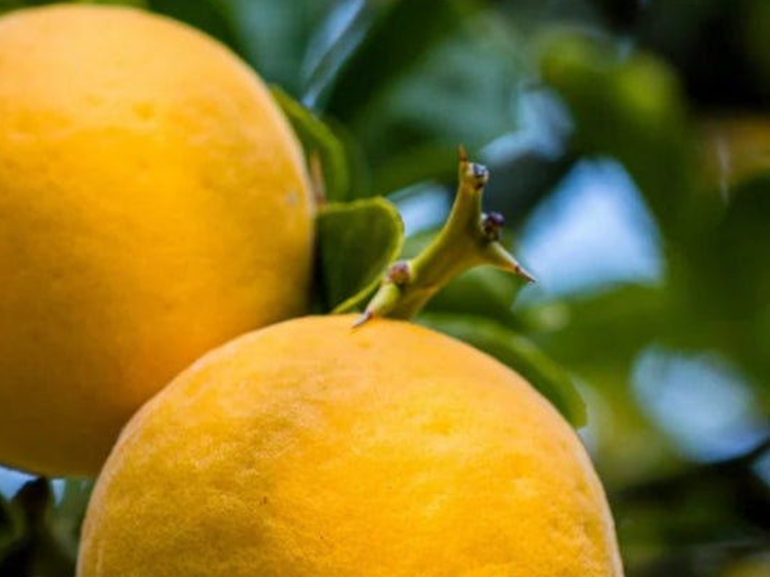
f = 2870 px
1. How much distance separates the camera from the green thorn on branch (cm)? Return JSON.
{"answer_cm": 23}
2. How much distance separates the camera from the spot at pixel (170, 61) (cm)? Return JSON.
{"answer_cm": 25}
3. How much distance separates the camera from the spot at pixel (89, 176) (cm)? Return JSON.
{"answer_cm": 25}
